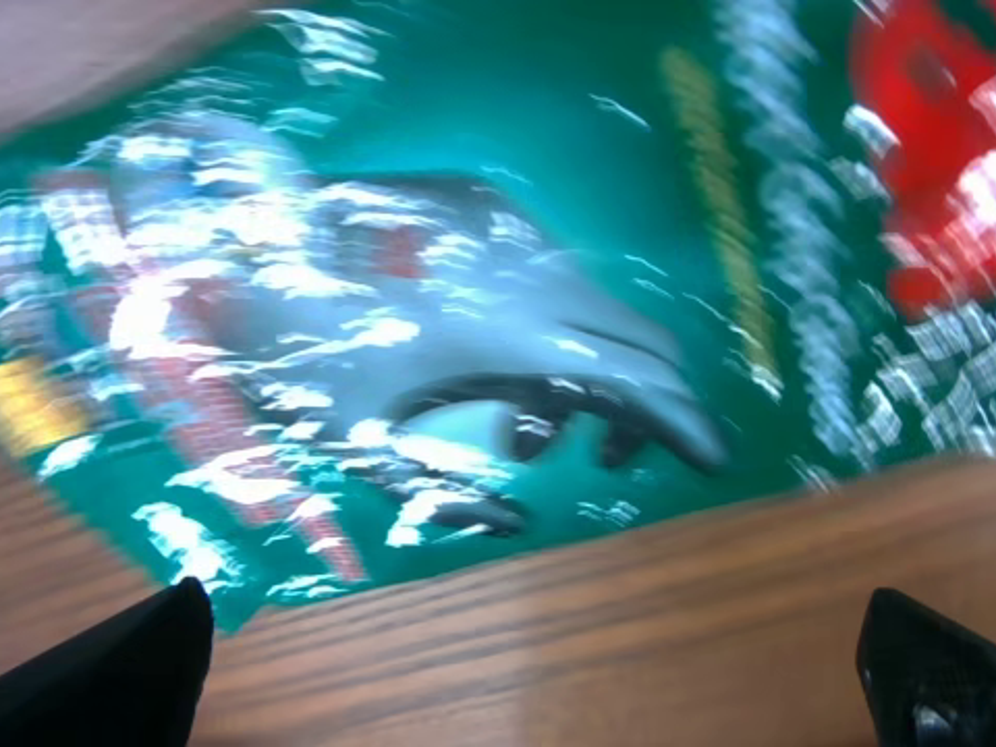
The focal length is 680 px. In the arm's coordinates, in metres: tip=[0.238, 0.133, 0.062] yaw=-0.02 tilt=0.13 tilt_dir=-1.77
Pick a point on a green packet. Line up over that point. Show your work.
Green packet: pixel (496, 279)
Where the gripper would land: (543, 382)
Offset right in the image ≈ -0.009 m
Offset up in the image ≈ 0.024 m
Image right, in the arm's axes = (cos(yaw), sin(yaw)) = (cos(-0.02), sin(-0.02)) = (1.000, -0.020)
Image up, in the arm's axes = (-sin(yaw), cos(yaw)) = (0.020, 1.000)
Move = offset right * image right + offset up * image up = -0.009 * (1.000, -0.020) + 0.024 * (0.020, 1.000) = (-0.009, 0.024) m
Goal = tip + move = (0.238, 0.133) + (-0.009, 0.024) = (0.229, 0.157) m
Length of the move = sqrt((-0.009)^2 + 0.024^2) = 0.026 m
Lined up before the move (within 0.02 m)? 0.026 >= 0.02, so no
